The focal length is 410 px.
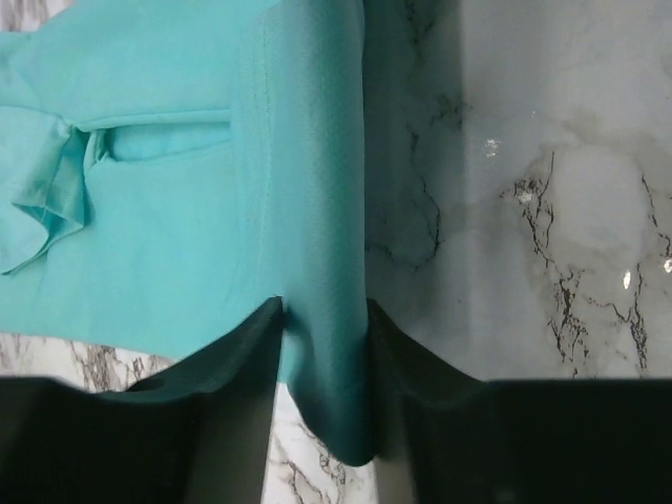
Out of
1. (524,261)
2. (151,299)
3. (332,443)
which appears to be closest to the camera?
(332,443)

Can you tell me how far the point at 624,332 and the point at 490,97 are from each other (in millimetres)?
94

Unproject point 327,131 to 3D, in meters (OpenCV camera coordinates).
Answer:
(-0.003, -0.035, 0.116)

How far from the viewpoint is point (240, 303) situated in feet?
0.706

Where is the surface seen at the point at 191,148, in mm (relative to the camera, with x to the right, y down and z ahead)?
(-82, -60, 227)

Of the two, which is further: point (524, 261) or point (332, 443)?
point (524, 261)

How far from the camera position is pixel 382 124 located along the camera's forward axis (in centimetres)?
17.4

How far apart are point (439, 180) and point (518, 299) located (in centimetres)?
5.5

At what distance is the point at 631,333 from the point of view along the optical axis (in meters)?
0.135

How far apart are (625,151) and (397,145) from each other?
0.080 metres

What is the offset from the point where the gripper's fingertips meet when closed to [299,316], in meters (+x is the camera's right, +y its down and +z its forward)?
(-0.006, 0.000, -0.020)

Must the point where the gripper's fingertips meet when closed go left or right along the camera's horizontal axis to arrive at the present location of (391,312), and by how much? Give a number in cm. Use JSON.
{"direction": "right", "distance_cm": 2.9}

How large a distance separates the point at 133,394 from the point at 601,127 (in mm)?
153

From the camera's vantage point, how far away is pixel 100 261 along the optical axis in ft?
0.918

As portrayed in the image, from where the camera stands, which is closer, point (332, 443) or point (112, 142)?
point (332, 443)

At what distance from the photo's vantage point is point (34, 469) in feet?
0.114

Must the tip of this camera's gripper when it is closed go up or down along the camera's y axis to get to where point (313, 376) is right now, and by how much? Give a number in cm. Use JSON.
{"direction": "down", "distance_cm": 1.8}

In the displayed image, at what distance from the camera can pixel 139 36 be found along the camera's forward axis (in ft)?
0.761

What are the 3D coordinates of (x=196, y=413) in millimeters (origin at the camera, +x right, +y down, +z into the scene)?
(-22, 24, 62)

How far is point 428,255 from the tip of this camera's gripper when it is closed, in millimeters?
51

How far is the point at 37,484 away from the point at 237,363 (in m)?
0.053

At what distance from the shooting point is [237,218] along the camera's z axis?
0.690ft

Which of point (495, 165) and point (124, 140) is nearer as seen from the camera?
point (495, 165)

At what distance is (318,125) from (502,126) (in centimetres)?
7.5

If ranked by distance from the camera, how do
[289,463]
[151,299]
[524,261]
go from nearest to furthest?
[524,261] < [289,463] < [151,299]

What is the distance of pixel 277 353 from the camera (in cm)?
13.5

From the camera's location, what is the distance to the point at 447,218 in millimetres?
163
